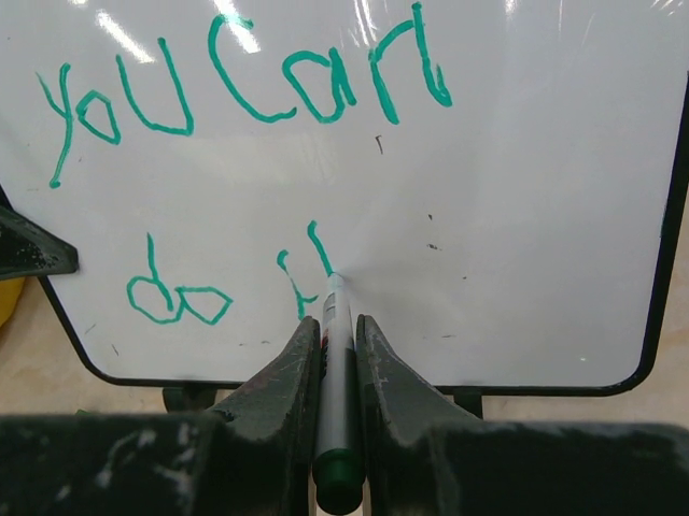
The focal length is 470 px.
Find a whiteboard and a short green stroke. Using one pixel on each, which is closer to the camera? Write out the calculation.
Whiteboard: at (420, 145), depth ~ 18.0 cm
Short green stroke: at (151, 280), depth ~ 23.7 cm
Depths: 18.0 < 23.7
Closer to the camera: whiteboard
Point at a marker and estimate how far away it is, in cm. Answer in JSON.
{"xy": [337, 470], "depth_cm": 8.5}
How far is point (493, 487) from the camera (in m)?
0.032
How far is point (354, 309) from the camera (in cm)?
22.1
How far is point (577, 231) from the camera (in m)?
0.185
